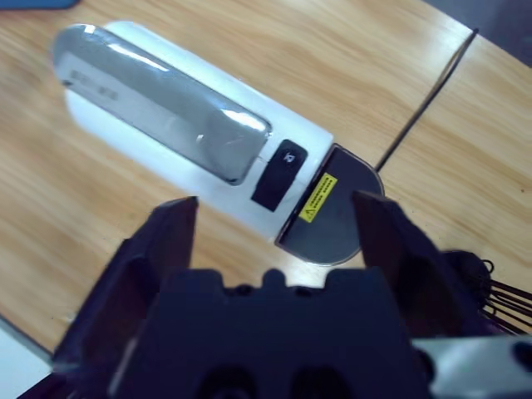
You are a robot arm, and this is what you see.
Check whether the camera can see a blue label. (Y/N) N
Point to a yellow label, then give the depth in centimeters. (317, 199), 21.9 centimetres
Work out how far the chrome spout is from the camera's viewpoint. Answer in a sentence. I'd need a view that shows the chrome spout, and this one doesn't.
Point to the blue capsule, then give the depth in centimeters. I can't answer that: there isn't a blue capsule in the photo.
